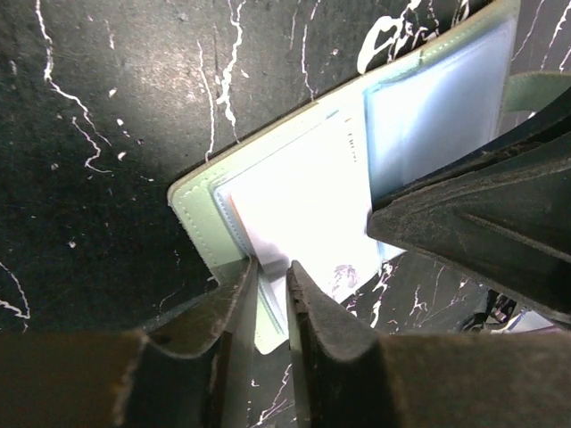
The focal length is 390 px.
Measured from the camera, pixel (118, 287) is 12 cm away.
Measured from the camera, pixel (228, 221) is 13 cm away.
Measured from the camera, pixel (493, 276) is 15 cm away.
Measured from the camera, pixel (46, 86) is 8 cm away.
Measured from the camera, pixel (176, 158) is 11 cm away.
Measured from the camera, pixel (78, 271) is 11 cm away.
